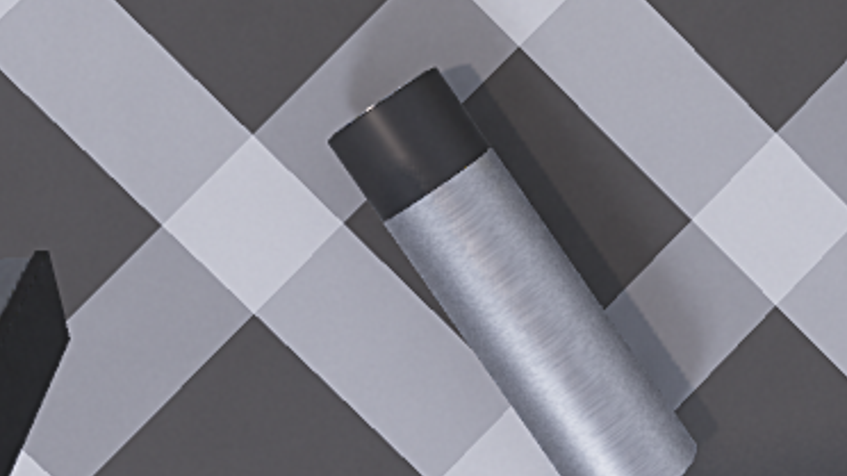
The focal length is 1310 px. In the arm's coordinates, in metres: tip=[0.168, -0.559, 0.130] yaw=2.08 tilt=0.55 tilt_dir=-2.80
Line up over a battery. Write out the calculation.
Battery: pixel (515, 297)
Going straight down, the gripper lands at: (464, 236)
Error right in the picture ≈ 0.007 m
Error up in the picture ≈ -0.008 m
Picture right, in the arm's axes = (cos(yaw), sin(yaw)) = (cos(2.08), sin(2.08)) = (-0.487, 0.873)
Picture up, in the arm's axes = (-sin(yaw), cos(yaw)) = (-0.873, -0.487)
Move = error right × picture right + error up × picture up = 0.007 × (-0.487, 0.873) + (-0.008) × (-0.873, -0.487) = (0.004, 0.010) m
Goal = tip + move = (0.168, -0.559) + (0.004, 0.010) = (0.172, -0.549) m
Length of the move = √(0.004² + 0.010²) = 0.011 m
Lined up before the move (within 0.02 m)? 0.011 < 0.02, so yes
